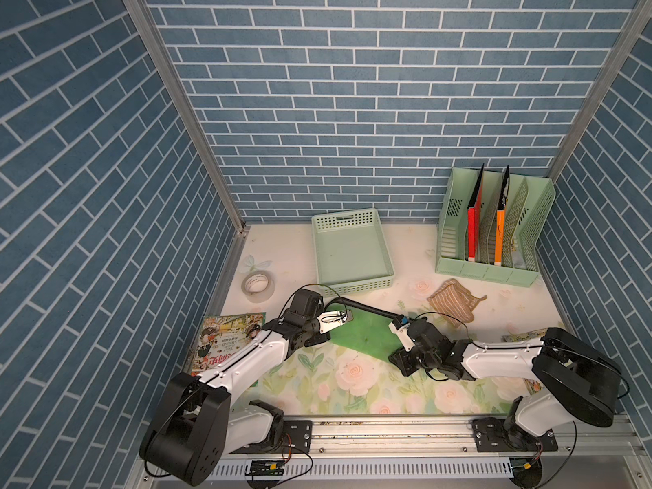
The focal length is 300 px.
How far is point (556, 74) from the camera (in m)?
0.84
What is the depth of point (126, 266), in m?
0.69
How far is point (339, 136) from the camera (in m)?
0.97
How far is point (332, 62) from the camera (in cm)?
81.1
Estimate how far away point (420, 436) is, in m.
0.77
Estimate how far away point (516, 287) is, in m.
1.05
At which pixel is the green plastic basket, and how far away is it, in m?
(351, 256), 1.127 m
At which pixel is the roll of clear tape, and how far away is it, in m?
(258, 287), 1.030 m
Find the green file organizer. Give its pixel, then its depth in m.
(496, 221), 0.867 m
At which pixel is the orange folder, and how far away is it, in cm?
(501, 211), 84.7 cm
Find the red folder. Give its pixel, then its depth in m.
(473, 216), 0.888 m
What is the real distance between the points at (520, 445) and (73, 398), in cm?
90.8
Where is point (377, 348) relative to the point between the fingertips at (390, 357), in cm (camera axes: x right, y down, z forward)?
-3.9, -2.3, 1.2
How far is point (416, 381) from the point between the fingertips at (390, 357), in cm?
9.6
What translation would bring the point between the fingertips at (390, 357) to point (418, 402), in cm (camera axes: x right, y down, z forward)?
7.1, 9.9, -6.3
